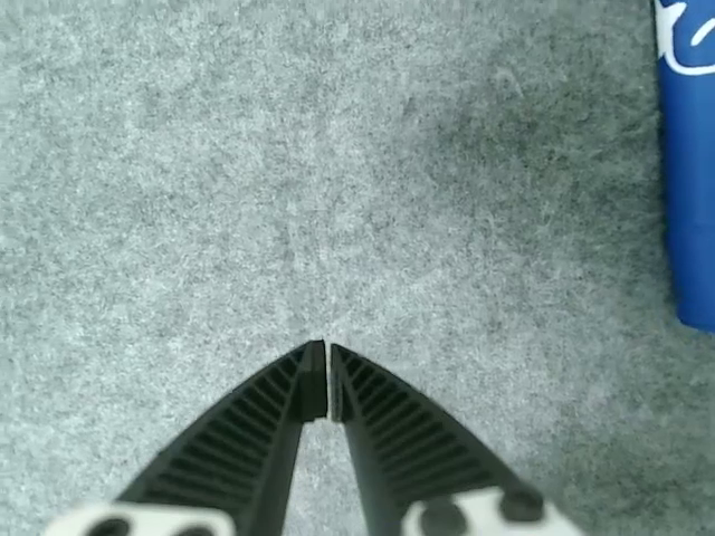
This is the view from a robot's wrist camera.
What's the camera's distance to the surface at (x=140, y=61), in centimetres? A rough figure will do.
22 cm
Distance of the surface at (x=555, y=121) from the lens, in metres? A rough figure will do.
0.20 m
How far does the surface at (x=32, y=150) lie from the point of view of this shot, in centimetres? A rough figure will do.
23 cm
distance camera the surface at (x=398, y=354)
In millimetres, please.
224 mm
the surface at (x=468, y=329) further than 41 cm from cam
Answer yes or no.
no
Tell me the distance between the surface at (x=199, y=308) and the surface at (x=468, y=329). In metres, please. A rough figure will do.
0.12 m
